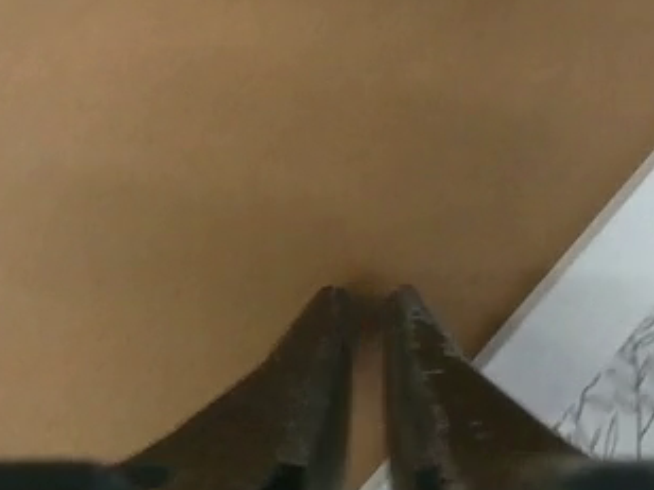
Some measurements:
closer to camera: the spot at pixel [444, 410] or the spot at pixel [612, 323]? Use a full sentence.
Depth-wise, of the spot at pixel [444, 410] and the spot at pixel [612, 323], the nearer is the spot at pixel [444, 410].
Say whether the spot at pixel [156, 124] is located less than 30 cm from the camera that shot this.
yep
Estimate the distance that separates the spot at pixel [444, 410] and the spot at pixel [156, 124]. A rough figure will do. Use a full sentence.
The vector from the spot at pixel [444, 410] to the spot at pixel [156, 124] has a length of 7 cm.
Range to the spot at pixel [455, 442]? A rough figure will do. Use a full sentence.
The camera depth at the spot at pixel [455, 442] is 8 cm.
